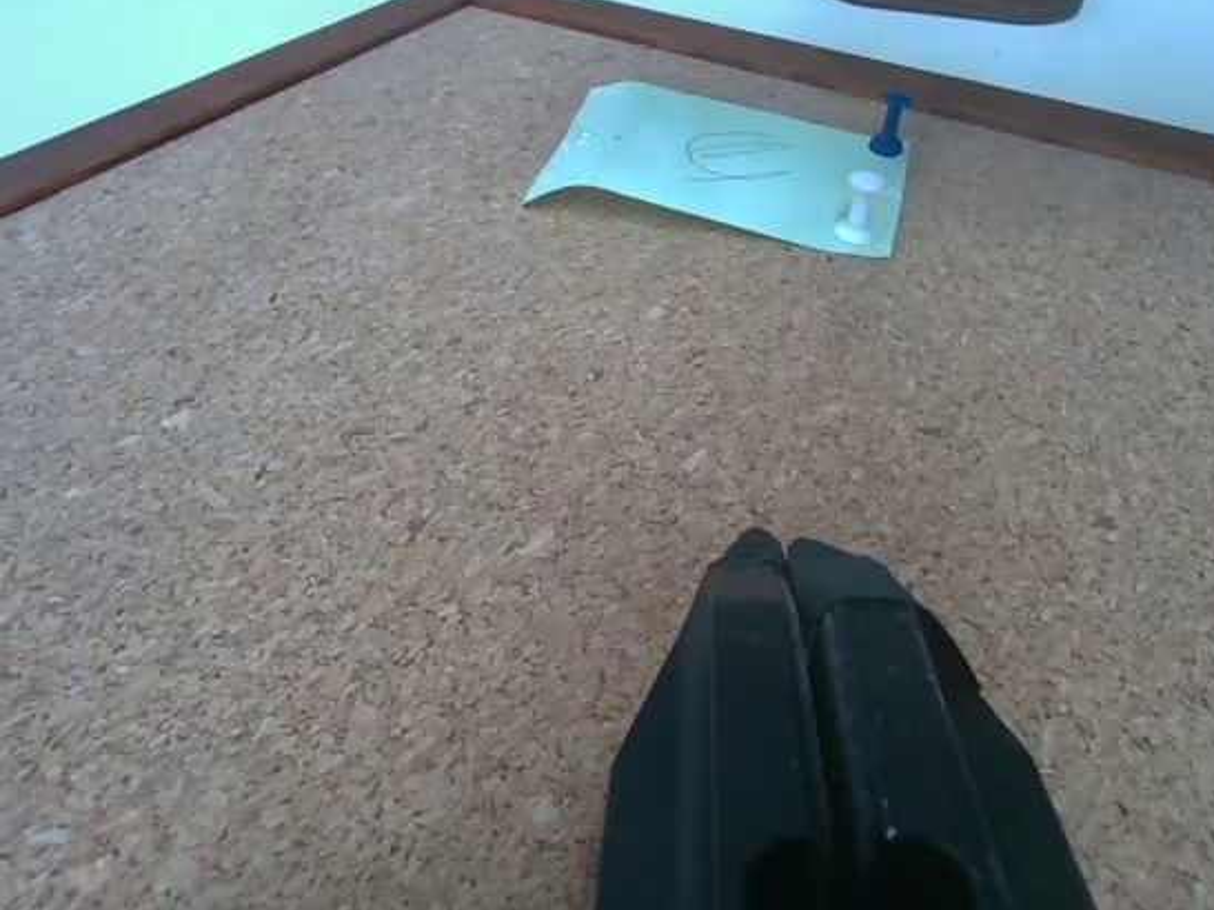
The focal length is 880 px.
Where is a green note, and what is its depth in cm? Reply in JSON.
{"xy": [746, 167], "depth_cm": 18.2}
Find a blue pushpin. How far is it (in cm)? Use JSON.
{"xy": [884, 143], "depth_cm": 18.8}
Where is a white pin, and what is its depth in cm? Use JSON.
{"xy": [851, 231], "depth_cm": 16.4}
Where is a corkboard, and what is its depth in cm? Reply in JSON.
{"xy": [382, 453], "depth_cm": 12.4}
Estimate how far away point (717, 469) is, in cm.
12.3
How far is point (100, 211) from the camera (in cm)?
16.8
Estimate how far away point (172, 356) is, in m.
0.138
